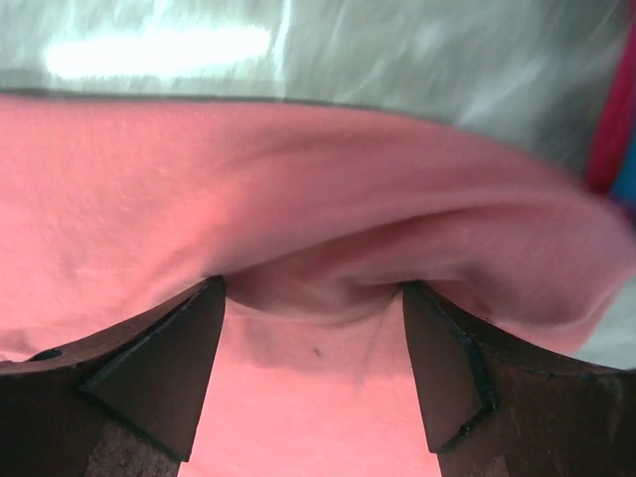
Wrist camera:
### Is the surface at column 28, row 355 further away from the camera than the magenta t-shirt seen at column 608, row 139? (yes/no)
Yes.

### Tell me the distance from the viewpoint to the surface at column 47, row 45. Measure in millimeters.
120 millimeters.

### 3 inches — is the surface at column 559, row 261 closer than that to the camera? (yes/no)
No.

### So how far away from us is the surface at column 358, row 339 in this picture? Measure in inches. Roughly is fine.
6 inches.

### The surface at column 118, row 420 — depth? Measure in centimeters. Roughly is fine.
7 centimeters.

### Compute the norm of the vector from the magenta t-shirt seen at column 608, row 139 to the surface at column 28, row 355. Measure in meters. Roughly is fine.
0.24 meters.

